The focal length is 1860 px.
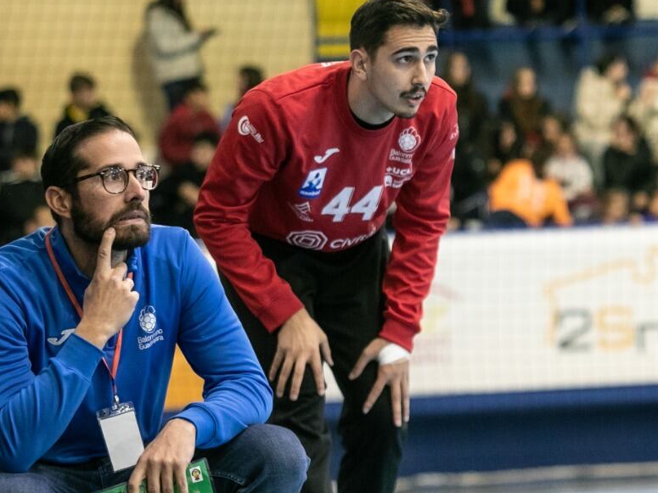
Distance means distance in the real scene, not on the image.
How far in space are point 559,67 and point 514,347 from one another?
16.2ft

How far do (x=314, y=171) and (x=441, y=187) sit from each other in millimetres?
550

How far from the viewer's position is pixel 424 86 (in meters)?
5.27

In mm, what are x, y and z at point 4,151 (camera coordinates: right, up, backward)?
(-2371, 696, -13775)

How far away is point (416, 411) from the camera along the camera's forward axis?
11.6 m

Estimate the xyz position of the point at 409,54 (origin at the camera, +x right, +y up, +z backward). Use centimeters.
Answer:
(23, 55, -529)

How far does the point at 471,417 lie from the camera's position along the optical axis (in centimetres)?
1189

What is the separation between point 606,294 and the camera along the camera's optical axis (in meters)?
11.7

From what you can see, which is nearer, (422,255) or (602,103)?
(422,255)

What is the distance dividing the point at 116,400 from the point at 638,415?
25.5 feet

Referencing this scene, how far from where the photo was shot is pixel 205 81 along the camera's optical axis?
1536cm

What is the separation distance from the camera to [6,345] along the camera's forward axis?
448 centimetres

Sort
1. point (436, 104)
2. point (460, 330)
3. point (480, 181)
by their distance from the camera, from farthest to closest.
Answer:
point (480, 181), point (460, 330), point (436, 104)

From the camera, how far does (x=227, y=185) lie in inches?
216

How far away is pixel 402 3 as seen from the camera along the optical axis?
5.31 m

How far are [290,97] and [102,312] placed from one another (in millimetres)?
1320

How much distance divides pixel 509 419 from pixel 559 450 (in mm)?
393

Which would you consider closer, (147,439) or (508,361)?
(147,439)

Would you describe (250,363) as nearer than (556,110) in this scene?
Yes

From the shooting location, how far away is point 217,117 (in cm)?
1490

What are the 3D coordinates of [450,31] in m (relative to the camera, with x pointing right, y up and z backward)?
(1.01, 1.79, -15.48)

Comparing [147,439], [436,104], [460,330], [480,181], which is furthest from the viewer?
[480,181]

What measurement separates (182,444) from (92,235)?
56 cm
